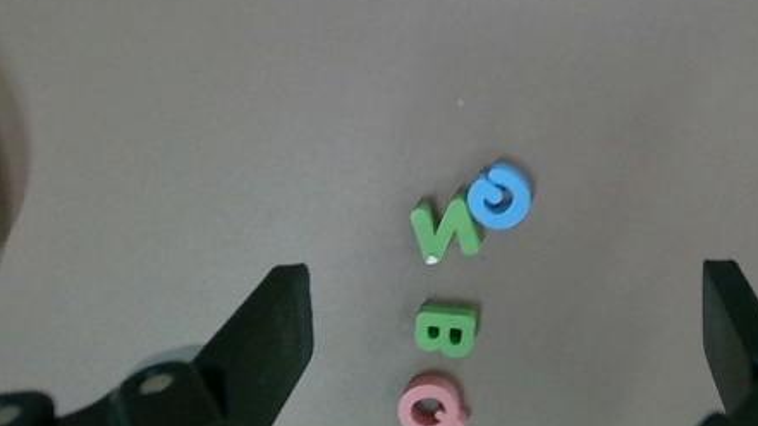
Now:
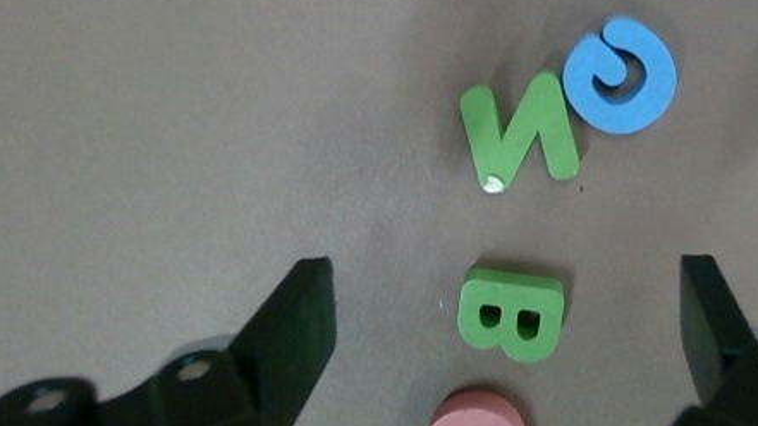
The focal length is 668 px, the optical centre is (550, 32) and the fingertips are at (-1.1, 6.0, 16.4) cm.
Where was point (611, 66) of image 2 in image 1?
[493, 193]
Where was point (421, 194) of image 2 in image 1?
[391, 265]
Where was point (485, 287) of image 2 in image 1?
[430, 316]
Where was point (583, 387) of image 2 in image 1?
[490, 370]
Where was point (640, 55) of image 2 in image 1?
[508, 187]
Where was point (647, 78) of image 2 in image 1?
[513, 199]
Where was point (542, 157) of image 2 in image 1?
[458, 243]
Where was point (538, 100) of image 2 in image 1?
[455, 212]
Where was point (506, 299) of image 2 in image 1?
[442, 322]
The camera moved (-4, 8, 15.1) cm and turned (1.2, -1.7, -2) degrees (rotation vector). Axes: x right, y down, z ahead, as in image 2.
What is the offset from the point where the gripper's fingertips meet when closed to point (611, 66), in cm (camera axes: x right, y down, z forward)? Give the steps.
Same point in image 1: (493, 193)
Lens distortion: small
With the camera's turn undone = (493, 193) rotated by (-1.2, 1.7, 2) degrees = (507, 206)
Shift in y = 206 − 66 = 140 px
Pixels from centre = 206 − 32 = 174 px
Depth = (focal length × move down − pixels from centre × move ahead) / shift = (668 × 8 − 174 × 15.1) / 140 = (5344 − 2627.4) / 140 = 2716.6 / 140 = 19.4 cm
Right of the camera = (x − centre x) × depth / focal length = (611 − 550) × 19.4 / 668 = 1.8 cm
Down from the camera = (y − centre y) × depth / focal length = (66 − 32) × 19.4 / 668 = 1.0 cm
Offset = (right, down, depth) − fingertips = (1.8, 1.0, 19.4) − (-1.1, 6.0, 16.4) = (2.9, -5.0, 3.0) cm
If I closed now, would that point be between the fingertips? no
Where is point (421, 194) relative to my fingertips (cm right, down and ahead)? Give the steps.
Same point in image 1: (391, 265)
Lens distortion: small
With the camera's turn undone = (391, 265) rotated by (-1.2, 1.7, 2) degrees = (402, 274)
Shift in y = 274 − 194 = 80 px
Pixels from centre = 274 − 32 = 242 px
Depth = (focal length × move down − pixels from centre × move ahead) / shift = (668 × 8 − 242 × 15.1) / 80 = (5344 − 3654.2) / 80 = 1689.8 / 80 = 21.1 cm
Right of the camera = (x − centre x) × depth / focal length = (421 − 550) × 21.1 / 668 = -4.1 cm
Down from the camera = (y − centre y) × depth / focal length = (194 − 32) × 21.1 / 668 = 5.1 cm
Offset = (right, down, depth) − fingertips = (-4.1, 5.1, 21.1) − (-1.1, 6.0, 16.4) = (-3.0, -0.9, 4.7) cm
If I closed now, would that point be between the fingertips? no
